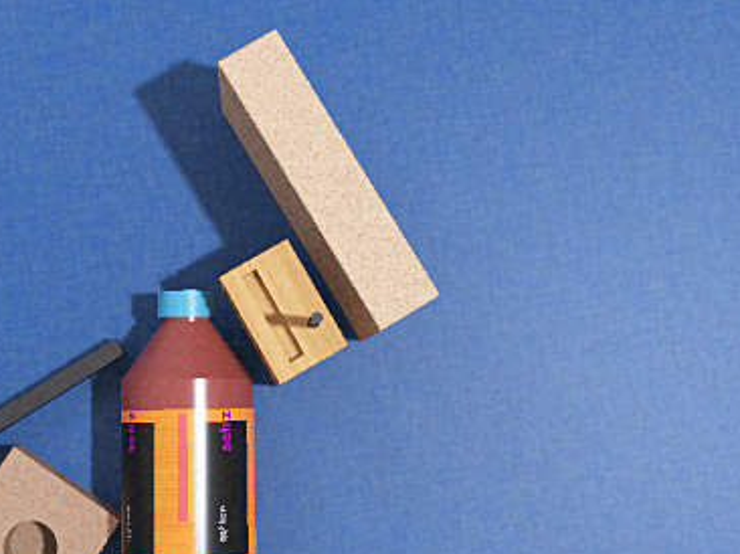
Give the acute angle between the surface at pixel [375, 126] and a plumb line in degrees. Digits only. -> 90
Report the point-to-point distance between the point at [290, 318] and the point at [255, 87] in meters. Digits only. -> 0.114
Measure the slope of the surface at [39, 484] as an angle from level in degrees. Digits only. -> 1
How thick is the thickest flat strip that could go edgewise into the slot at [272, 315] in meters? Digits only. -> 0.008
